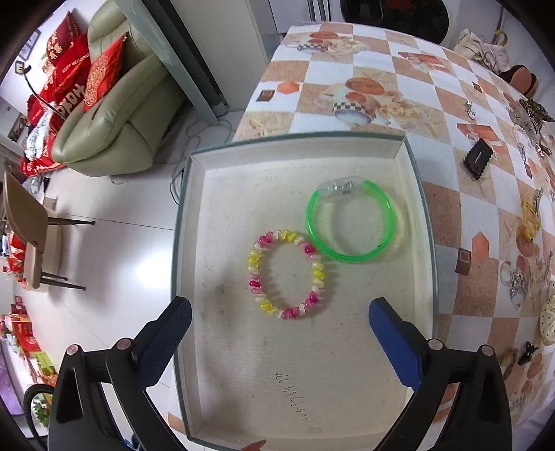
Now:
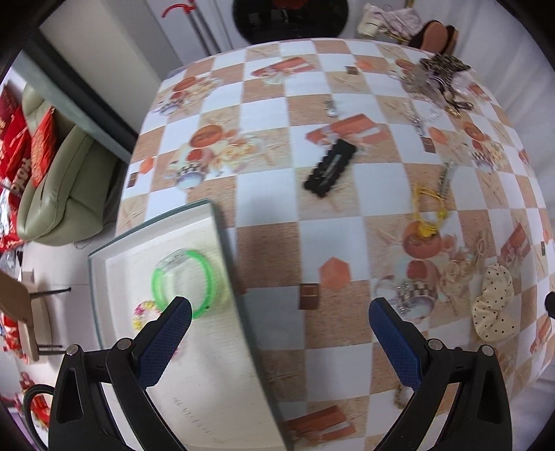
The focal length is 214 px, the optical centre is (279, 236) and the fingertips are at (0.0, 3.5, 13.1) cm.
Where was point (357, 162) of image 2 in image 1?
[492, 162]
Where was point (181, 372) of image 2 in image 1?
[310, 335]
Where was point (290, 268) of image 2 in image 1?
[454, 230]
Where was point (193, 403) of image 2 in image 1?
[307, 379]
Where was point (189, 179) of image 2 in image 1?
[352, 115]
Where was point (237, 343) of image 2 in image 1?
[399, 299]
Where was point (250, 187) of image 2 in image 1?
[419, 147]
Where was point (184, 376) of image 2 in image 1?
[313, 341]
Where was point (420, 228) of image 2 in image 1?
[526, 232]
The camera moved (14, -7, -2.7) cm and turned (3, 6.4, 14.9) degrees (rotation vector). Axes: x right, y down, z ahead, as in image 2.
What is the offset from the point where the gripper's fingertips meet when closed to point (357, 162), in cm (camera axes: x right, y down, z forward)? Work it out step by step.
In image 1: (492, 162)
Lens distortion: too large to triangulate
Depth ≈ 22.5 cm
Right of the camera ≈ 9.0 cm
Down from the camera ≈ -8.6 cm
Offset = (right, down, depth) - fingertips = (9.0, -8.6, 22.5) - (0.0, 3.5, 13.1) = (9.0, -12.1, 9.4) cm
Between the fingers? no
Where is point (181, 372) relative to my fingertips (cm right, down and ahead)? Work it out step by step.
In image 1: (310, 335)
Lens distortion: too large to triangulate
Depth ≈ 18.9 cm
Right of the camera ≈ -11.2 cm
Down from the camera ≈ 15.5 cm
Offset = (right, down, depth) - fingertips = (-11.2, 15.5, 18.9) - (0.0, 3.5, 13.1) = (-11.2, 12.0, 5.8) cm
Between the fingers? no
